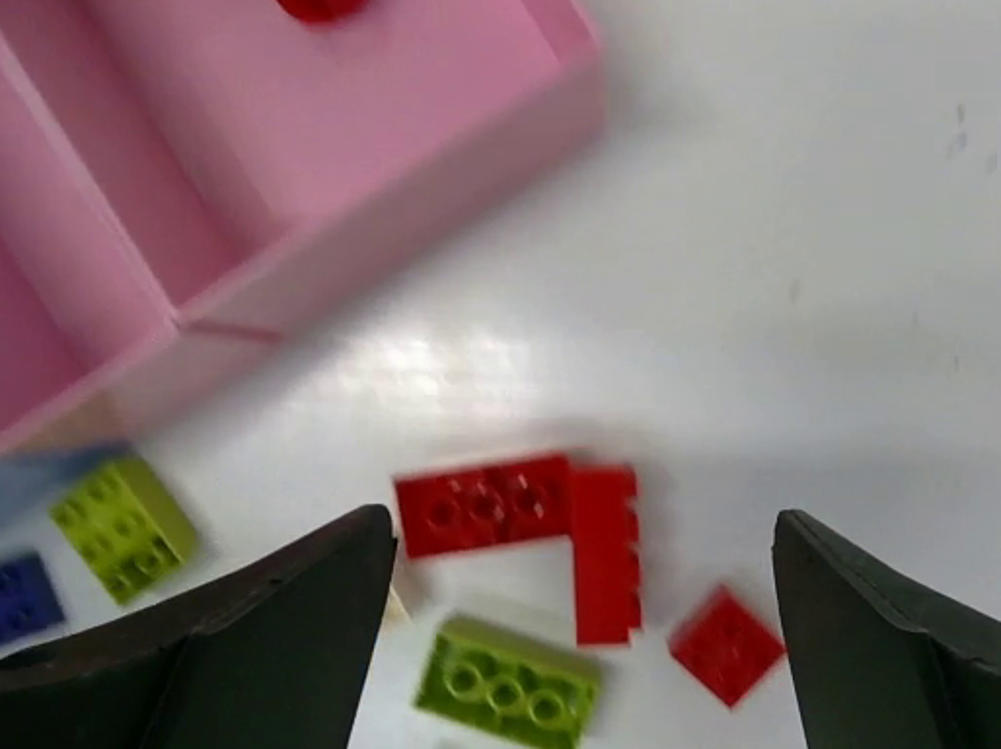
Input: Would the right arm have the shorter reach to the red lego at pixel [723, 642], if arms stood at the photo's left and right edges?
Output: yes
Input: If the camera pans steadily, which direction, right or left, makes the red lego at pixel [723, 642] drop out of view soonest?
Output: left
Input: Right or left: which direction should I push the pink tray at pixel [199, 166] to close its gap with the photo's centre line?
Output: right
